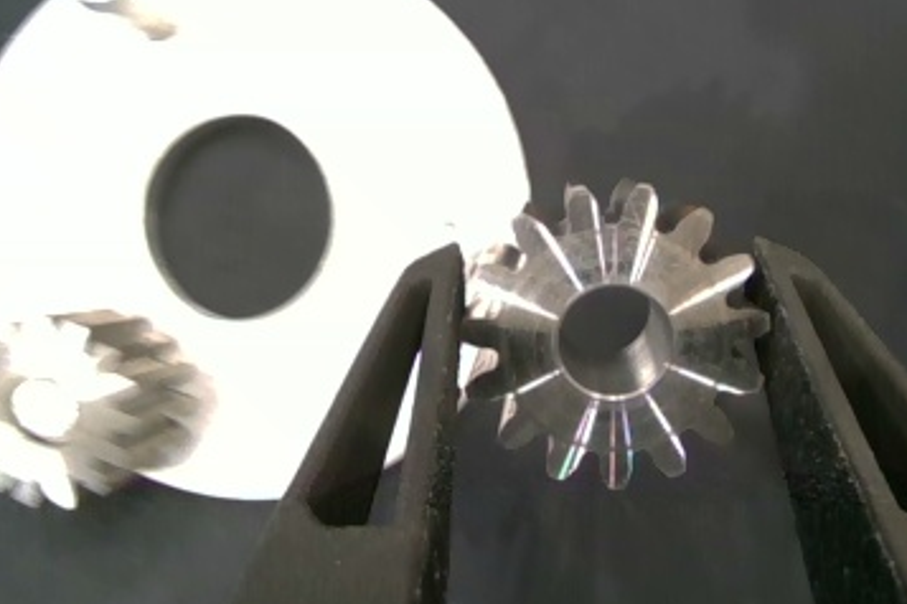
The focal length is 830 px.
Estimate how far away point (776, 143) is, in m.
0.201
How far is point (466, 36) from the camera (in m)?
0.202
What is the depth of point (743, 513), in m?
0.206
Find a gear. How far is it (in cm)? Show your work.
Pixel: (593, 359)
Opposite edges: (597, 452), (637, 186)
Size in the image = √((637 − 597)² + (452 − 186)²) = 269 px
Physical size ≈ 3.6 cm
Distance = focal length × physical size / size in the image = 830 × 3.6 / 269 = 11.1 cm
